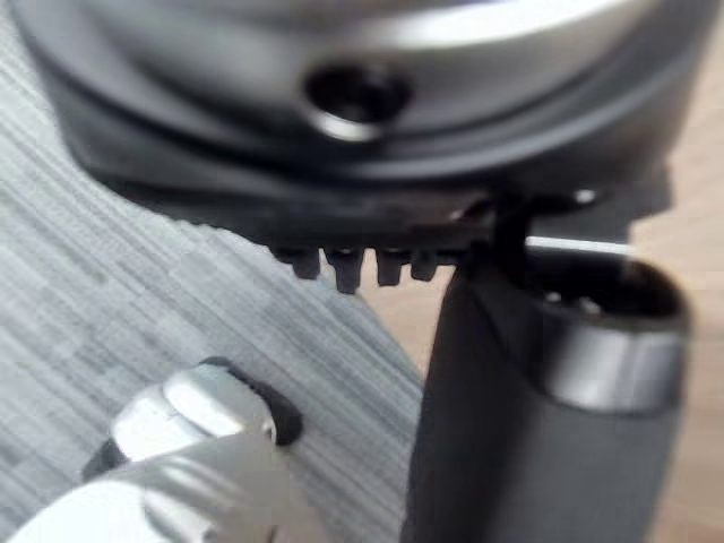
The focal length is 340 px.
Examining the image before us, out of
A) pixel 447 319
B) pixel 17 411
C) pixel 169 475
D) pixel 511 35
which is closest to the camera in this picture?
pixel 511 35

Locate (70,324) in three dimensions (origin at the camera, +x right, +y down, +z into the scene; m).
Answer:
(-0.429, 0.039, 0.468)

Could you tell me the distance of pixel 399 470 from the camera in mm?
568

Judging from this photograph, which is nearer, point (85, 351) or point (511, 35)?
point (511, 35)

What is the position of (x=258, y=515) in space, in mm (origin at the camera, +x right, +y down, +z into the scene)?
(-74, 136, 210)

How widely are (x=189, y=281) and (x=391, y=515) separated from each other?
49.5 cm

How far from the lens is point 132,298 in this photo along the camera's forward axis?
0.50m

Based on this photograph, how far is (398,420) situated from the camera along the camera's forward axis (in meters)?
0.58

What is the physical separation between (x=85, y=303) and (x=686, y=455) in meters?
0.69

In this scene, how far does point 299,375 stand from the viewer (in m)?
0.55

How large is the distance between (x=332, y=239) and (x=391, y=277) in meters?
0.07

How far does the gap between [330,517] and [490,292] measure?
23.20 inches

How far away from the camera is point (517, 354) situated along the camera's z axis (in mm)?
48

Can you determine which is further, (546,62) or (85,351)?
(85,351)

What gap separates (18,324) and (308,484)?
46.3 centimetres

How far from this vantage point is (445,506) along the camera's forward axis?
0.07 metres

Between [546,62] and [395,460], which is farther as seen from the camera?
[395,460]

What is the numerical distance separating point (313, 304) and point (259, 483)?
356mm

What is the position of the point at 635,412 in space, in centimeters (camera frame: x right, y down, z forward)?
(3.1, 1.4, 4.1)

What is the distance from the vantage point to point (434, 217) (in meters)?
0.06

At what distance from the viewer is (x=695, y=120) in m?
0.13

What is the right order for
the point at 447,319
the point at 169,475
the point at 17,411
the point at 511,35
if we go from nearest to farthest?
1. the point at 511,35
2. the point at 447,319
3. the point at 169,475
4. the point at 17,411

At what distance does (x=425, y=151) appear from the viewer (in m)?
0.04
